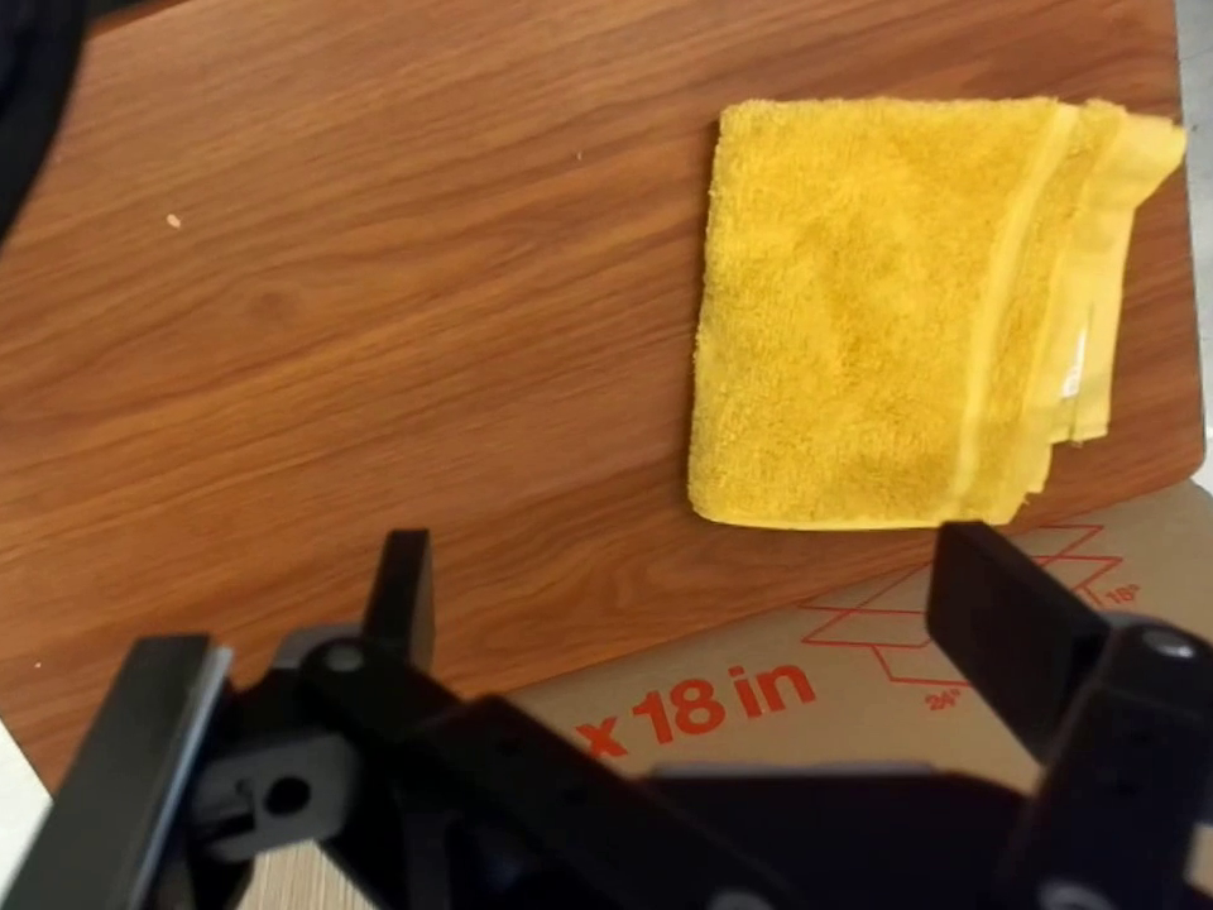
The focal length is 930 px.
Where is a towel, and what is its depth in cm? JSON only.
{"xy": [921, 225], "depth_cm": 38.8}
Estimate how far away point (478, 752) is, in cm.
8.9
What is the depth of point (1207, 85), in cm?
114.7
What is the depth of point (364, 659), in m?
0.11
